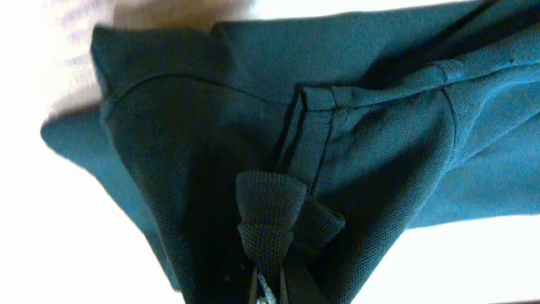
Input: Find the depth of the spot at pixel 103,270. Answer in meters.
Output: I'd estimate 0.301 meters.
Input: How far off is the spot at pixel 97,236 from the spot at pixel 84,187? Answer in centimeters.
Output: Somewhere around 6.8 centimeters.
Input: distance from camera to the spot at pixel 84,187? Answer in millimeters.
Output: Looks like 229 millimeters.
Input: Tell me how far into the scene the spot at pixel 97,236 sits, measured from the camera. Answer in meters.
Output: About 0.268 meters from the camera.
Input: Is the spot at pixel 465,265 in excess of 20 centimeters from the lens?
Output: yes
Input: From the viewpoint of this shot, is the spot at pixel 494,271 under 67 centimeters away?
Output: yes
